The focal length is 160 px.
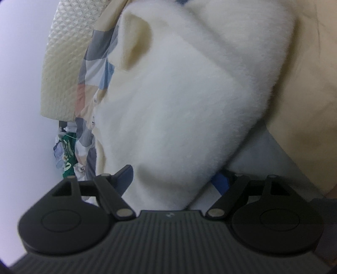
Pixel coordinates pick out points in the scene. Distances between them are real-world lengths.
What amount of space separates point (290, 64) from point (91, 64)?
830 millimetres

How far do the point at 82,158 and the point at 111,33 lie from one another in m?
0.889

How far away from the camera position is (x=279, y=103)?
95 millimetres

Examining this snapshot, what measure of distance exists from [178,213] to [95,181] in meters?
0.054

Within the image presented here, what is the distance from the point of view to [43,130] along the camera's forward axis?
47.51 inches

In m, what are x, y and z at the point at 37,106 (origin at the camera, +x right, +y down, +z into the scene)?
(-1.234, -0.219, 1.042)

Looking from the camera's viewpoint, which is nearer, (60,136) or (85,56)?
(85,56)

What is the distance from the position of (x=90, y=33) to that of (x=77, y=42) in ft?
0.374

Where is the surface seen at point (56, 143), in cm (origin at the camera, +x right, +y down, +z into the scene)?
(-119.0, 13.2, 130.6)

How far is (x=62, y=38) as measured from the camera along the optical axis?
77.3cm

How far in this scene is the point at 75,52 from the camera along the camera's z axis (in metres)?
0.878

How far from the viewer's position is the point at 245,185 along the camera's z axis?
0.255 ft

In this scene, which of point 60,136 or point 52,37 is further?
point 60,136

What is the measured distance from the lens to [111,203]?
0.063 meters

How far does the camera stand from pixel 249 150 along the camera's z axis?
11.3 centimetres

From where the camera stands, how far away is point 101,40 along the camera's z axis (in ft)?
1.911
